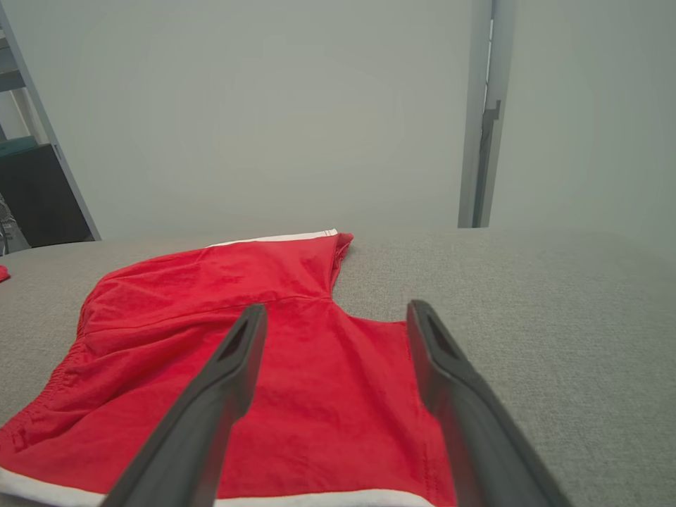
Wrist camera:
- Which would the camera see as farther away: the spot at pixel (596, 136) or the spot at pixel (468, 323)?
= spot at pixel (596, 136)
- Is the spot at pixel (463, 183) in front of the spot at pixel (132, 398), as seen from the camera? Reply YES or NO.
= NO
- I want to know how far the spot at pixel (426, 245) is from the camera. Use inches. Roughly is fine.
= 18
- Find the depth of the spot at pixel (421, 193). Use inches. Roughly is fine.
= 31
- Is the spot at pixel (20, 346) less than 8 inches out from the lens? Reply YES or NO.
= NO
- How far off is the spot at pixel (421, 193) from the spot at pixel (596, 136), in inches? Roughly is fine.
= 13
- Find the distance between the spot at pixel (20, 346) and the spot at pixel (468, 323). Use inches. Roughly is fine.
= 16
